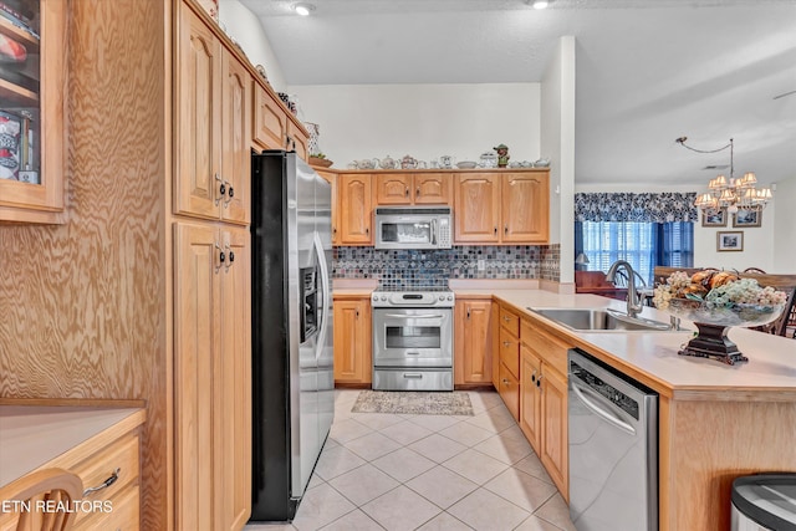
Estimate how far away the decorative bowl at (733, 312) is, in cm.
116.4
